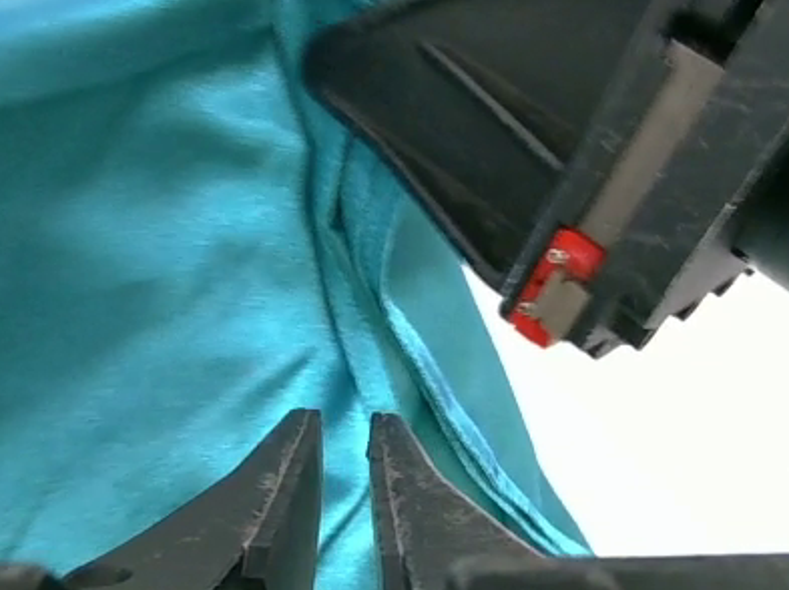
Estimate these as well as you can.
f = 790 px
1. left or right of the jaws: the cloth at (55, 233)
Left
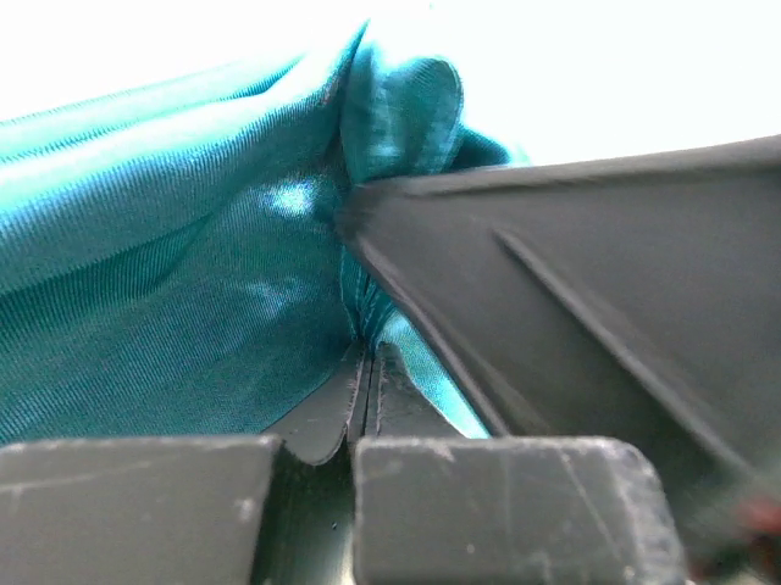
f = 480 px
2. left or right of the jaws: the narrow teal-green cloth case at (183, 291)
Left
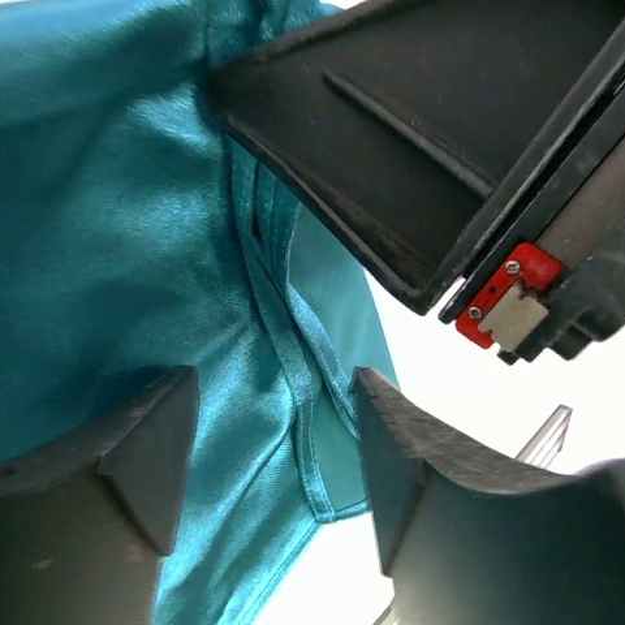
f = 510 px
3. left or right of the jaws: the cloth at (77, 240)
Left
